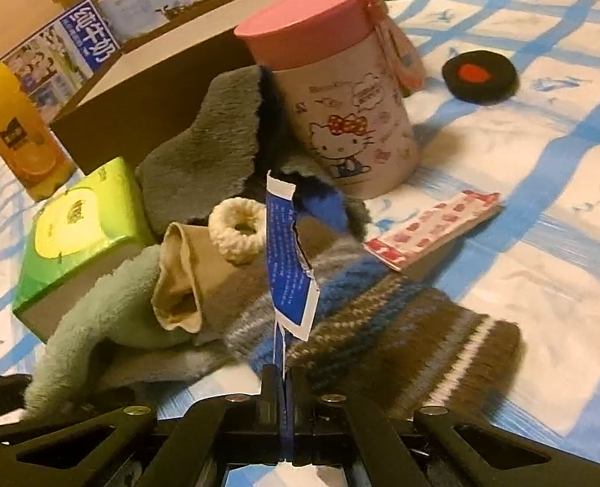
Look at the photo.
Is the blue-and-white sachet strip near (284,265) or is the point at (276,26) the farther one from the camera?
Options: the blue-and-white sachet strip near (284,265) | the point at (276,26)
the point at (276,26)

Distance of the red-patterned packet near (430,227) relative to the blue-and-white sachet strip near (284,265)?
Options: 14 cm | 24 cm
14 cm

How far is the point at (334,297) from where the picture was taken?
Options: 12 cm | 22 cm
22 cm

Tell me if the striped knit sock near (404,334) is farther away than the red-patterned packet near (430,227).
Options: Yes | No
No

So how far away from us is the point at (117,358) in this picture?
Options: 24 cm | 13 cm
24 cm

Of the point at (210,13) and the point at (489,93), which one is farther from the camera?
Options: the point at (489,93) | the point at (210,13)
the point at (210,13)

